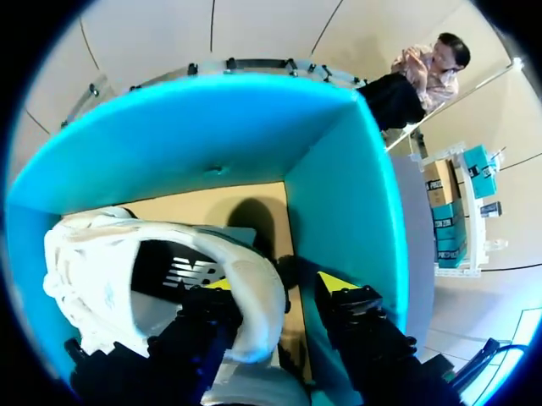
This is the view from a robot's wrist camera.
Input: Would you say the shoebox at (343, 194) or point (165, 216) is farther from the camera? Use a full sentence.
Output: Depth comparison of the shoebox at (343, 194) and point (165, 216): the farther is point (165, 216).
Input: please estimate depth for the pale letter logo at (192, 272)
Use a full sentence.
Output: The distance between the lens and the pale letter logo at (192, 272) is 14.1 cm.
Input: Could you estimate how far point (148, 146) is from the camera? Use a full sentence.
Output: Point (148, 146) lies at roughly 7.4 cm from the camera.
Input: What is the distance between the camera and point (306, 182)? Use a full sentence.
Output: Point (306, 182) has a depth from the camera of 14.0 cm.
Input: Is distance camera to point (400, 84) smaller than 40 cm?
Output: nope
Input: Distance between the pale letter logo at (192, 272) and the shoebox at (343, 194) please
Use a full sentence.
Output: The distance of the pale letter logo at (192, 272) from the shoebox at (343, 194) is about 14.2 cm.
